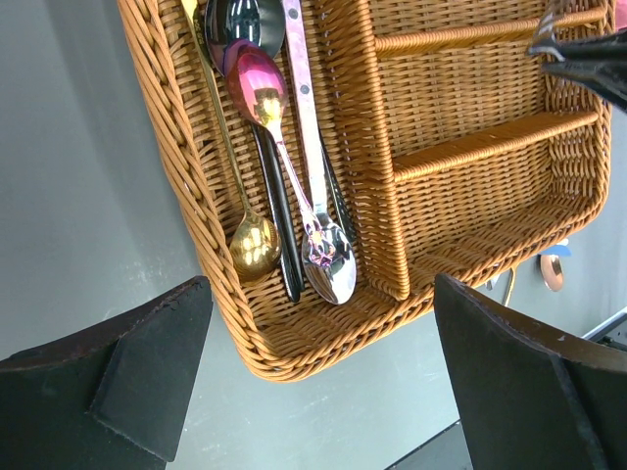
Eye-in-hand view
<question>Tell me the name of whichever is farther from the gripper's fingertips, the iridescent pink spoon at (256, 83) or the wicker tray at (471, 157).</question>
<answer>The wicker tray</answer>
<question>Is the gold spoon at (256, 244) within 19 cm of the gripper fingertips along a straight line? (yes/no)</question>
<answer>Yes</answer>
